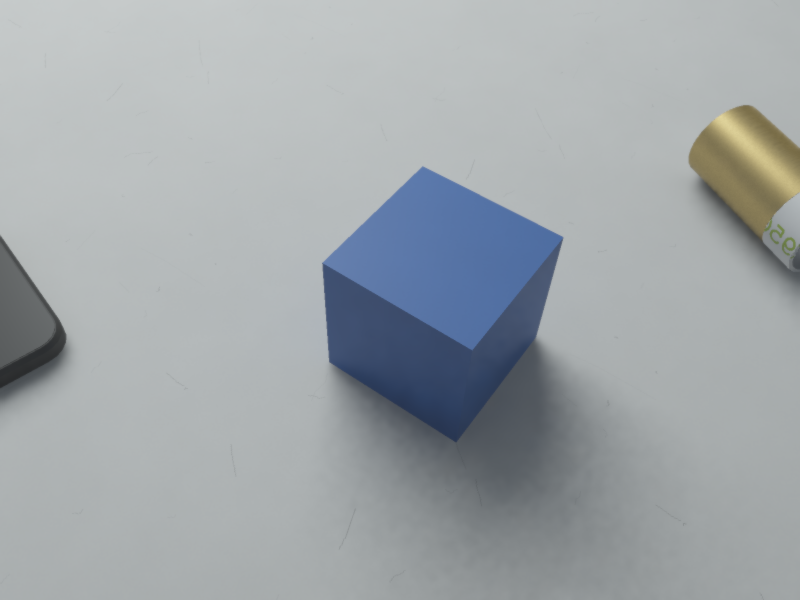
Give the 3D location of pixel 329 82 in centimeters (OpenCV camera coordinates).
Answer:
(-3.2, -10.0, 37.5)

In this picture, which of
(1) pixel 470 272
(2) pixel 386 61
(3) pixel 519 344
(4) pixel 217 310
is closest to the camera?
(1) pixel 470 272

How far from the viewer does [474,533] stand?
0.243 m

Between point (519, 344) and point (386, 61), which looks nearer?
point (519, 344)

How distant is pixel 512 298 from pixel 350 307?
0.049 m

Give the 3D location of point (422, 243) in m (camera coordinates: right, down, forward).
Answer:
(0.007, -0.017, 0.245)

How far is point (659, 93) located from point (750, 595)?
0.230 m

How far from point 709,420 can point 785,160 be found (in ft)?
0.343

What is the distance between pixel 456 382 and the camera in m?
0.237

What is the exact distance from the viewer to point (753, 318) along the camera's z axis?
297 millimetres

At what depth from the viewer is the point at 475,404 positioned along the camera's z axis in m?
0.258

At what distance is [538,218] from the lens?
12.79 inches

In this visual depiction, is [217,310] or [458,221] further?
[217,310]

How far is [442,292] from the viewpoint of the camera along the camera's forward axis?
233 millimetres

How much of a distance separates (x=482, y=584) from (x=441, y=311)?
0.260 ft

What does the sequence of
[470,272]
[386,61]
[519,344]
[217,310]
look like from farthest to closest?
1. [386,61]
2. [217,310]
3. [519,344]
4. [470,272]

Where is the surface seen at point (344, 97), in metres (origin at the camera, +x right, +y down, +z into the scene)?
(-0.025, -0.091, 0.368)

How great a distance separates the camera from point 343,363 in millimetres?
274

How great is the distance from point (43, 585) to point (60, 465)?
0.037 metres

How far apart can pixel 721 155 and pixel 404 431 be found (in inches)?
6.51

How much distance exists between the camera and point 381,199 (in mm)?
329

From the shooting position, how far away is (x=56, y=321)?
277mm
